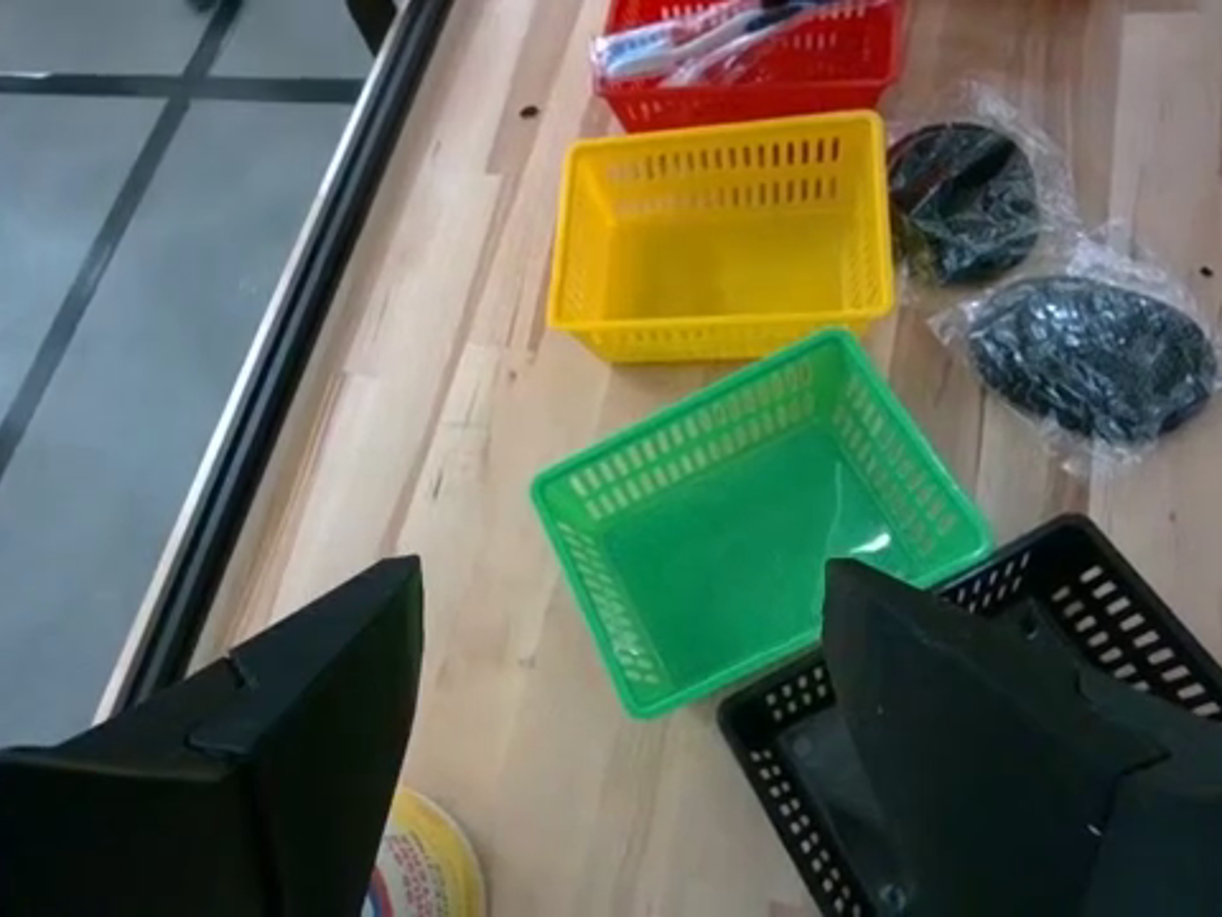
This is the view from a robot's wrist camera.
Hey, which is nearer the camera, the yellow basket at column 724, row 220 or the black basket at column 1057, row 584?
The black basket.
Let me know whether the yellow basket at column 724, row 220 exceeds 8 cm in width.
Yes.
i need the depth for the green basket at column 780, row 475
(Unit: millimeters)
387 mm.
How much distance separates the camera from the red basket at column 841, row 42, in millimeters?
459 mm.
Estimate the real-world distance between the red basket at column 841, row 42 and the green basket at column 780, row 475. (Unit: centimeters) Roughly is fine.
26 cm.
